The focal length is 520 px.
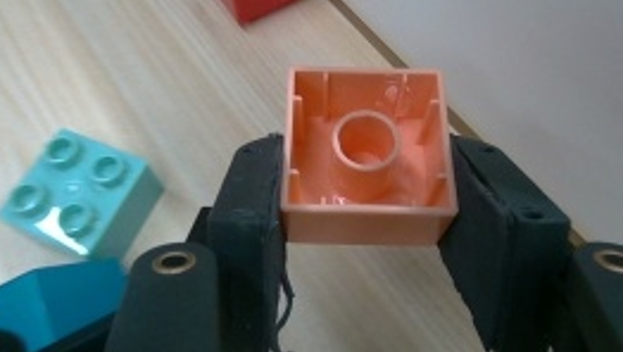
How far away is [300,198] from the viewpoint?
0.10m

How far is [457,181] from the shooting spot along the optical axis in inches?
3.54

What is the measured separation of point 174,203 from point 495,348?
0.11 metres

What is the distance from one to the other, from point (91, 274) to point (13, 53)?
0.11m

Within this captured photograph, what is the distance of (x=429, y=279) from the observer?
0.501 ft

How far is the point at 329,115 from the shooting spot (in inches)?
4.10

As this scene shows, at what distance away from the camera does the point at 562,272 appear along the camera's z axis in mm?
73

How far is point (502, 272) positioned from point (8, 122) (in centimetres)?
17.4

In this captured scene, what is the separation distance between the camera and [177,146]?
0.573ft

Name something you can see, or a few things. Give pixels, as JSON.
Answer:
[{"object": "orange brick", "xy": [367, 153]}]

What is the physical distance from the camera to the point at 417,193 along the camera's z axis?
0.10 metres

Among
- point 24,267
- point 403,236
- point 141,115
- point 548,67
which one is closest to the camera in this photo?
point 403,236

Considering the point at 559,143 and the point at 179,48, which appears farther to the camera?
the point at 179,48

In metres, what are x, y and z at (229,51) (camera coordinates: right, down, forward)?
(-0.031, -0.047, 0.192)

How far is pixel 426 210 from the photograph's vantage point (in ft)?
0.29

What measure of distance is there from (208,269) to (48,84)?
152 millimetres

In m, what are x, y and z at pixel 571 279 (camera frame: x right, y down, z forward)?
(0.035, 0.014, 0.069)

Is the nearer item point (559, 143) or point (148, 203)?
point (559, 143)
